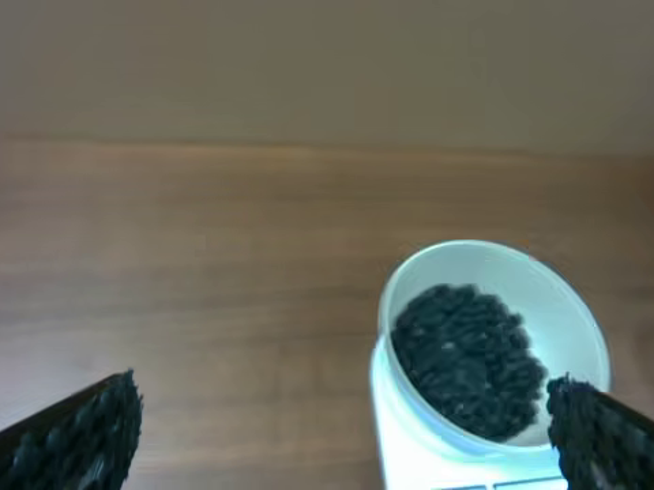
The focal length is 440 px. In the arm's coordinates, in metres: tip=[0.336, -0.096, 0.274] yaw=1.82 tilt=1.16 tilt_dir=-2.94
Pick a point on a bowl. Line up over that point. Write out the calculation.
Bowl: at (577, 312)
Where the gripper would land: below the image
Offset right in the image ≈ 0.199 m
Offset up in the image ≈ 0.152 m
Image right, in the arm's axes = (cos(yaw), sin(yaw)) = (cos(1.82), sin(1.82)) = (-0.247, 0.969)
Image up, in the arm's axes = (-sin(yaw), cos(yaw)) = (-0.969, -0.247)
Move = offset right · image right + offset up · image up = 0.199 · (-0.247, 0.969) + 0.152 · (-0.969, -0.247) = (-0.196, 0.155) m
Target = tip + move = (0.336, -0.096) + (-0.196, 0.155) = (0.140, 0.059) m
Distance to move = √((-0.196)² + 0.155²) = 0.250 m
Lined up before the move (within 0.02 m)? 0.250 ≥ 0.02, so no
